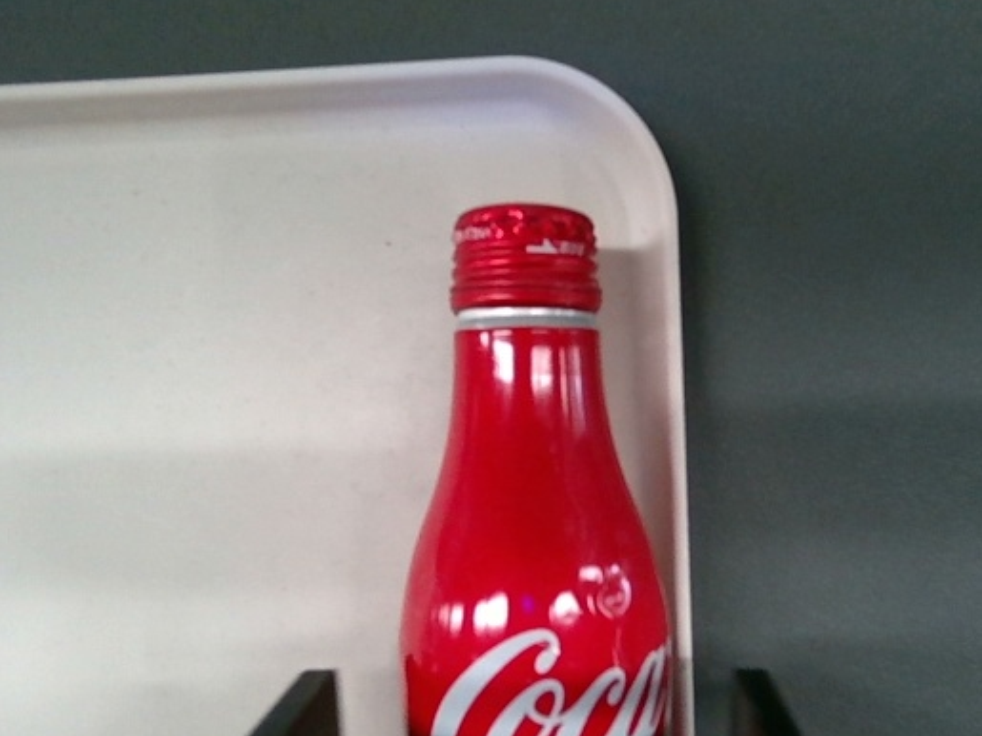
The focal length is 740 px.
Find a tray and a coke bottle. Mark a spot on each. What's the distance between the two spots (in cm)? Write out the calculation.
Tray: pixel (203, 361), depth ≈ 17.3 cm
Coke bottle: pixel (536, 552), depth ≈ 12.8 cm
Difference across the image ≈ 9.0 cm
Depth difference = 17.3 - 12.8 = 4.5 cm
Distance = sqrt(difference across the image^2 + depth difference^2) = sqrt(9.0^2 + 4.5^2) = 10.1 cm
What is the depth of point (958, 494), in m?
0.173
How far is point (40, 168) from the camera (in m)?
0.172
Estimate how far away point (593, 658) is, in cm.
12.7
